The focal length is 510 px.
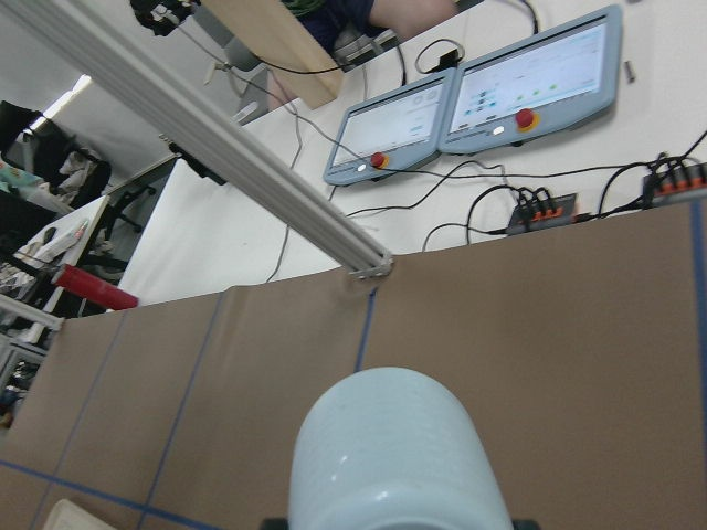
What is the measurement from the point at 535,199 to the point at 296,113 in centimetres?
90.4

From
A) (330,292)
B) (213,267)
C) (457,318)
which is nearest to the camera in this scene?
(457,318)

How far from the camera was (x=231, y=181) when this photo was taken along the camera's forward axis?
60.4 centimetres

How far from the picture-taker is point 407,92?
1.081m

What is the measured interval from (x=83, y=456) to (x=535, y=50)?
1.183m

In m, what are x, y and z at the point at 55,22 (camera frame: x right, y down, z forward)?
(-0.269, -0.216, 0.457)

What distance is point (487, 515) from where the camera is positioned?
0.418ft

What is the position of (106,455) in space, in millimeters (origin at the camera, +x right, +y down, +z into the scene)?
(-488, 378, 1002)

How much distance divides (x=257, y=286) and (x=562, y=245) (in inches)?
21.91

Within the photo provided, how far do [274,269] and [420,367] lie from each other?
574mm

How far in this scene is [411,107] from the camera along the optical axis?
3.430ft

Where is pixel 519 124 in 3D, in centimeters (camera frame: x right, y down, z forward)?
(26.1, -22.1, 81.0)

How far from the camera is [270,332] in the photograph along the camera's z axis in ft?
2.819

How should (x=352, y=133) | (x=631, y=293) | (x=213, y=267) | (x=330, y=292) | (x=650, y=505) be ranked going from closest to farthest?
1. (x=650, y=505)
2. (x=631, y=293)
3. (x=330, y=292)
4. (x=352, y=133)
5. (x=213, y=267)

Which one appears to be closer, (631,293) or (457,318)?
(631,293)

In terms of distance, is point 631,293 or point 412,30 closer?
point 631,293

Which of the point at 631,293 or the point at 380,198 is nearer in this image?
the point at 631,293

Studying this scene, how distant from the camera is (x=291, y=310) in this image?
852 mm

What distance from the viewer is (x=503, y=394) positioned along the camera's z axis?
549 mm

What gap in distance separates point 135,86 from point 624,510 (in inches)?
23.13

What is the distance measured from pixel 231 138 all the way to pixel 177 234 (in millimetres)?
1087

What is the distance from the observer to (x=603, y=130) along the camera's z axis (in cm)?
75.4

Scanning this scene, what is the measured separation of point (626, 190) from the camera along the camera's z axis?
2.240ft
